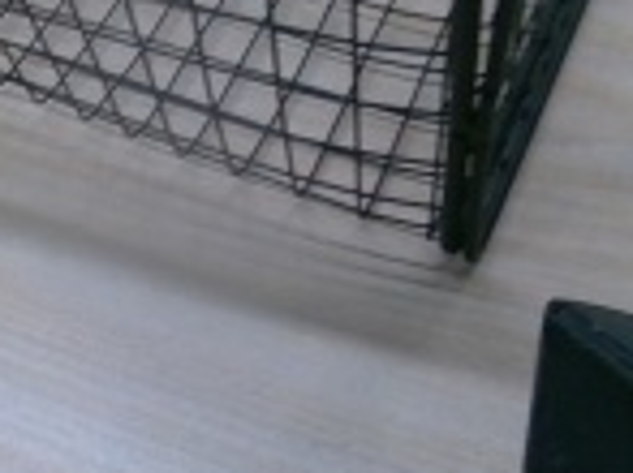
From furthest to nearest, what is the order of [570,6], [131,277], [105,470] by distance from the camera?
1. [570,6]
2. [131,277]
3. [105,470]

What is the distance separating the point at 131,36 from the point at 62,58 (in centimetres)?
1.8

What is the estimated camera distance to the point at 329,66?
20.6 centimetres

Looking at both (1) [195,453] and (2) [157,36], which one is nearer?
(1) [195,453]

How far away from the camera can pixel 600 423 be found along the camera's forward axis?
0.302 ft

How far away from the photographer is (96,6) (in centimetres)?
22.5

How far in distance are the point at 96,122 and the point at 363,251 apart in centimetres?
6.8

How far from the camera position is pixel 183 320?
0.17 m

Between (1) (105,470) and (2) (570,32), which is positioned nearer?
(1) (105,470)

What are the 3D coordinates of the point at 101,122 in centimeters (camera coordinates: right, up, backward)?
(-4.8, 2.5, -20.4)

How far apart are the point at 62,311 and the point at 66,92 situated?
59 millimetres

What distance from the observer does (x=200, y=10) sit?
0.717 feet

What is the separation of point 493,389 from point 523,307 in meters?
0.02

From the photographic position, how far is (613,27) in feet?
0.68

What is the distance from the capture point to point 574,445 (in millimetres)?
96

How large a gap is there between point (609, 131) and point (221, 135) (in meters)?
0.07

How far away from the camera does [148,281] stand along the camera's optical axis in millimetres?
179

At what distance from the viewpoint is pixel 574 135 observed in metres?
0.19

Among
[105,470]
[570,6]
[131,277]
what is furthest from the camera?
[570,6]

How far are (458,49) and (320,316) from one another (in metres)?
0.06

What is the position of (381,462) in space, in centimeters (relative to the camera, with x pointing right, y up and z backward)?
(1.0, -3.7, -15.6)

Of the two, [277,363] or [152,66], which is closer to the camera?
[277,363]

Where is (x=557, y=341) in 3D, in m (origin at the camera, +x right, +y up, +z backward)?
(0.023, -0.011, -0.098)
